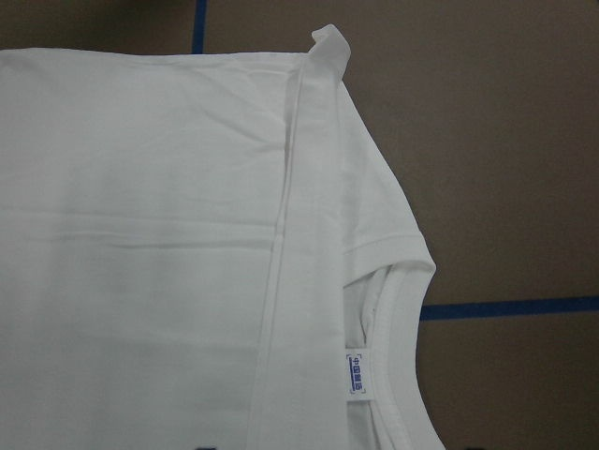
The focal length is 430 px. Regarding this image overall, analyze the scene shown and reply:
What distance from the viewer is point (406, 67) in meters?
0.39

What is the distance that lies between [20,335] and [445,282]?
0.28 m

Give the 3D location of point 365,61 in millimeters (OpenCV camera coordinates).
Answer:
(58, -145, 387)

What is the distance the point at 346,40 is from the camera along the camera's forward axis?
39.7cm

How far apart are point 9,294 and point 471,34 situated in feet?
1.42

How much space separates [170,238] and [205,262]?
1.23 inches

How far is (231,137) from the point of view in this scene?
0.34 meters

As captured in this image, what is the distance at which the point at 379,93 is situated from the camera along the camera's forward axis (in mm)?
369

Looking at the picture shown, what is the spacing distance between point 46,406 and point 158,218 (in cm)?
13.3

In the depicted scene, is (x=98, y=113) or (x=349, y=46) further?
(x=349, y=46)

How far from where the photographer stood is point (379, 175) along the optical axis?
329 millimetres

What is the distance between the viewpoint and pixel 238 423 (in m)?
0.25

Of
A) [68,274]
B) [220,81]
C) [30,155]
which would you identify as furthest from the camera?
[220,81]

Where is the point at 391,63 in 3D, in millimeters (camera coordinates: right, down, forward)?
(81, -143, 386)

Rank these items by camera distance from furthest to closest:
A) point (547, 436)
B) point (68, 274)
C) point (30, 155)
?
point (30, 155), point (68, 274), point (547, 436)

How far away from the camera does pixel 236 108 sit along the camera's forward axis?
14.10 inches

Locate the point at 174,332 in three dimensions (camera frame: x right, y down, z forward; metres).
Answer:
(-0.079, 0.068, 0.271)

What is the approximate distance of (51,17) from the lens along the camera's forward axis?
0.41m

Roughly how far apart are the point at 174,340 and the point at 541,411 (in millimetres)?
225

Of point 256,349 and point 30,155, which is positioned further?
point 30,155

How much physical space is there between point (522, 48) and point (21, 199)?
0.44 metres

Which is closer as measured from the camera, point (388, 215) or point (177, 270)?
point (177, 270)

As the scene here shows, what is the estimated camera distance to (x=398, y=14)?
0.42 meters
